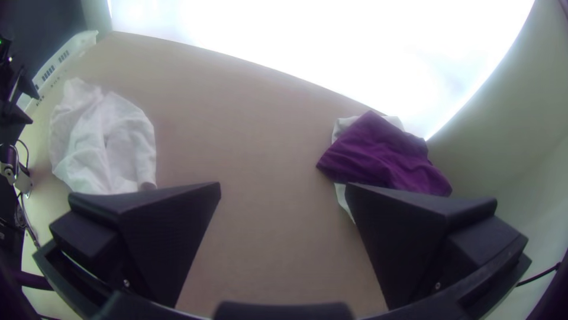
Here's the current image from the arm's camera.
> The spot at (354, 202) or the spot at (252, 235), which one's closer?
spot at (354, 202)
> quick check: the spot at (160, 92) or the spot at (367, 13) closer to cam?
spot at (160, 92)
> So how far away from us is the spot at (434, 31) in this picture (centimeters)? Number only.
45.7
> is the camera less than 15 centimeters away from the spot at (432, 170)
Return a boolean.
False
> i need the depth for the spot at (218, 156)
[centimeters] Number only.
37.7
